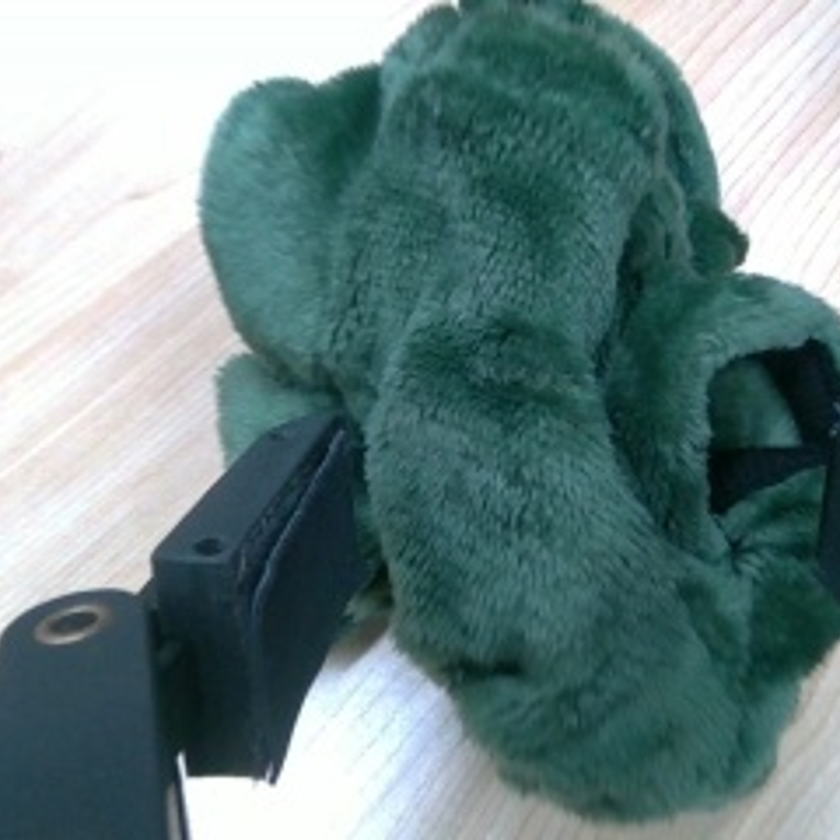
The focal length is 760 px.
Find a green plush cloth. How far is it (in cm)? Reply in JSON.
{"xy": [540, 435], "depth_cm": 10.1}
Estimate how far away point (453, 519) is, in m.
0.103
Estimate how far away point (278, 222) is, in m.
0.129
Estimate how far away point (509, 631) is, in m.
0.103
